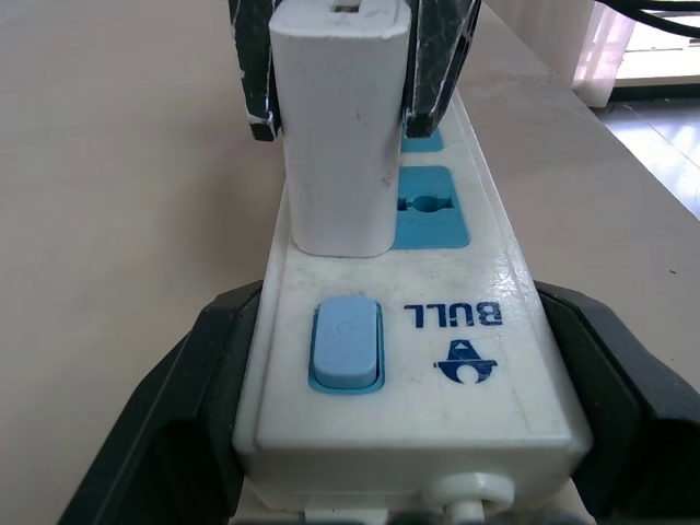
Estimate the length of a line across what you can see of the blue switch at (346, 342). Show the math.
Actual span: about 1.2 cm
Opposite edges: (313, 342), (379, 343)
Span in pixels = sqrt((379 - 313)^2 + (343 - 342)^2) = 66 px
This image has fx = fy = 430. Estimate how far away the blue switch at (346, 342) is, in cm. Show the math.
Distance = focal length * actual span / span in pixels = 430 * 1.2 / 66 = 7.8 cm
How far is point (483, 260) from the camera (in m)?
0.093
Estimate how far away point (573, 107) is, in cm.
21.1
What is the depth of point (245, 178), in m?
0.172
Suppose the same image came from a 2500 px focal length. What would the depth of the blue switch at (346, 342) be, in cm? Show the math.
Distance = focal length * actual span / span in pixels = 2500 * 1.2 / 66 = 45.5 cm
